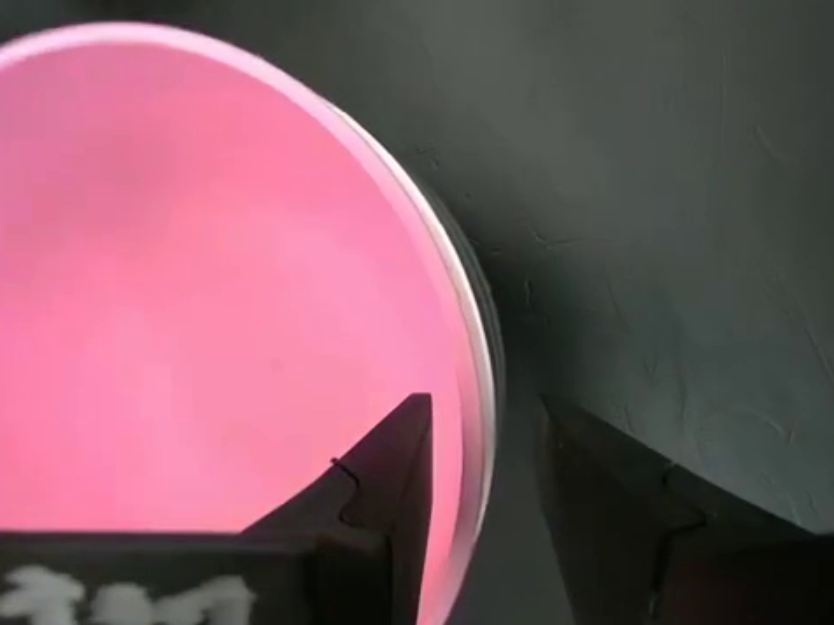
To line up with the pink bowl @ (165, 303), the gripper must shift left.
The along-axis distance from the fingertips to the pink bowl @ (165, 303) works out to 7.4 cm.
